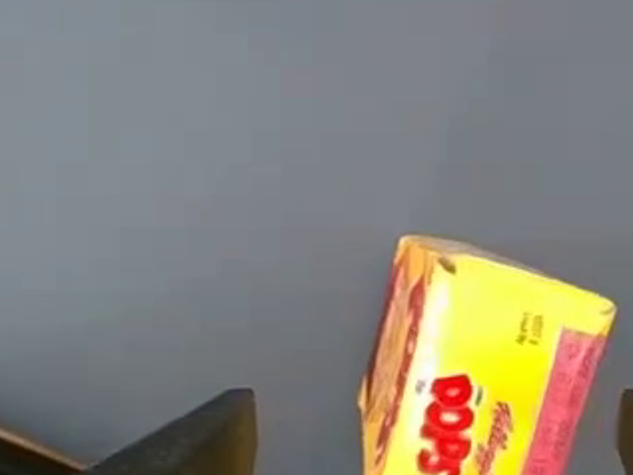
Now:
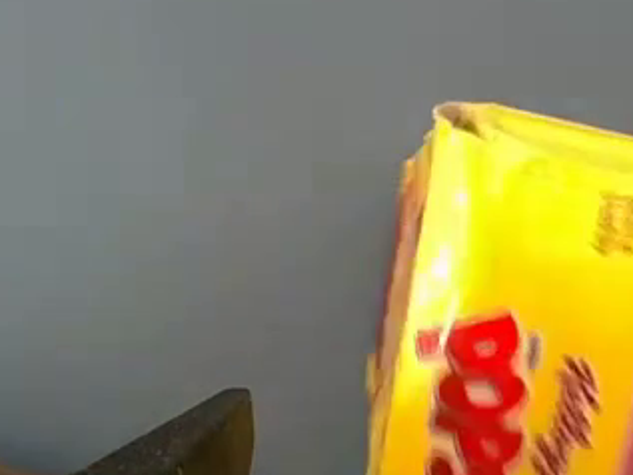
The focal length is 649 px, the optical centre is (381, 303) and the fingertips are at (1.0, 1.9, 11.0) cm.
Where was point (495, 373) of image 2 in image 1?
[457, 407]
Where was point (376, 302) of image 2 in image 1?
[370, 339]
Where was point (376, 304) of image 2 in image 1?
[370, 340]
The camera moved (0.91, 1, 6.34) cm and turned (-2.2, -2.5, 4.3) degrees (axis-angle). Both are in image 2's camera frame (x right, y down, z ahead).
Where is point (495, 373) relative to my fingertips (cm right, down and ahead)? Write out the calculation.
Same point in image 1: (457, 407)
Lens distortion: small
With the camera's turn undone = (457, 407) rotated by (2.2, 2.5, -4.3) degrees = (492, 375)
Parallax in x = 492 - 495 = -3 px, too small to triangulate
Depth by eye: about 7.5 cm
Right of the camera = (x - centre x) * depth / focal length = (495 - 381) * 7.5 / 649 = 1.3 cm
Down from the camera = (y - centre y) * depth / focal length = (373 - 303) * 7.5 / 649 = 0.8 cm
From the fingertips = (right, down, depth) - fingertips = (1.3, 0.8, 7.5) - (1.0, 1.9, 11.0) = (0.3, -1.1, -3.5) cm
Is that point where the fingertips would close? no
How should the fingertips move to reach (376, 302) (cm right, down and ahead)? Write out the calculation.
Same point in image 1: (370, 339)
Lens distortion: small
With the camera's turn undone = (370, 339) rotated by (2.2, 2.5, -4.3) degrees = (400, 314)
Parallax in x = 400 - 376 = 24 px
Pixels from centre = 400 - 381 = 19 px
Depth = (focal length * move right - pixels from centre * move ahead) / parallax = (649 * 0.91 - 19 * 6.34) / 24 = (590.59 - 120.46) / 24 = 470.13 / 24 = 19.6 cm
Right of the camera = (x - centre x) * depth / focal length = (376 - 381) * 19.6 / 649 = -0.2 cm
Down from the camera = (y - centre y) * depth / focal length = (302 - 303) * 19.6 / 649 = 0.0 cm
From the fingertips = (right, down, depth) - fingertips = (-0.2, 0.0, 19.6) - (1.0, 1.9, 11.0) = (-1.2, -1.9, 8.6) cm
Is that point where the fingertips would close? no
